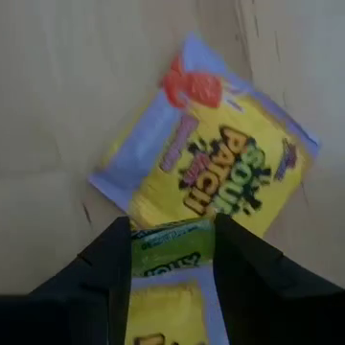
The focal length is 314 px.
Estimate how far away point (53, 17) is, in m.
0.133
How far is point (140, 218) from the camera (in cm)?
13.0
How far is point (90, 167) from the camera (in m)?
0.132
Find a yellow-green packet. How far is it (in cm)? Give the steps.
Pixel: (172, 243)
Endpoints: (167, 229), (176, 269)
Size in the image = sqrt((176 - 167)^2 + (269 - 229)^2) = 41 px
Actual size ≈ 1.3 cm
Depth = focal length * actual size / size in the image = 314 * 1.3 / 41 = 10.0 cm
